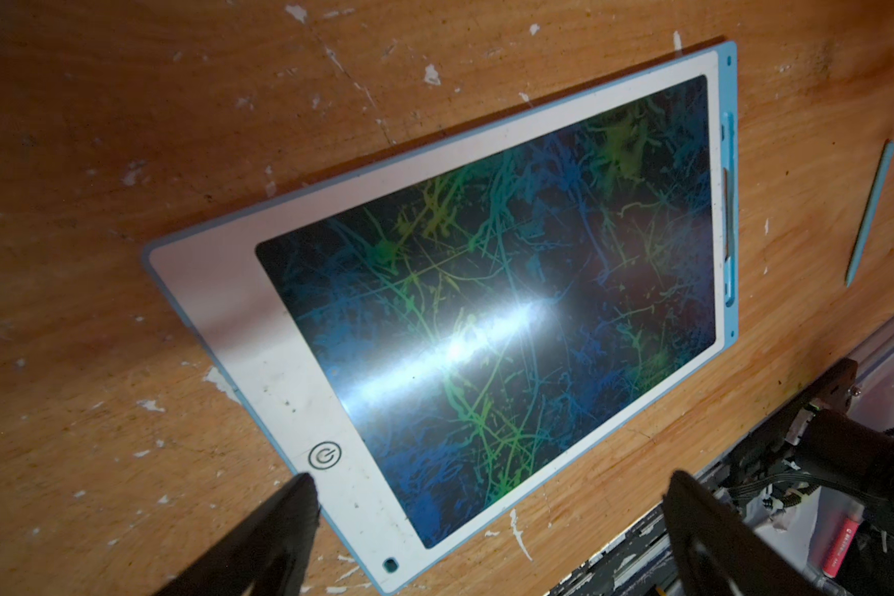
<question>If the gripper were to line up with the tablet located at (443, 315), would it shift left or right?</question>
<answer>left</answer>
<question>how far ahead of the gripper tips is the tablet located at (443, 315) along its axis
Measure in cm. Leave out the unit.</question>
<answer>7.5</answer>
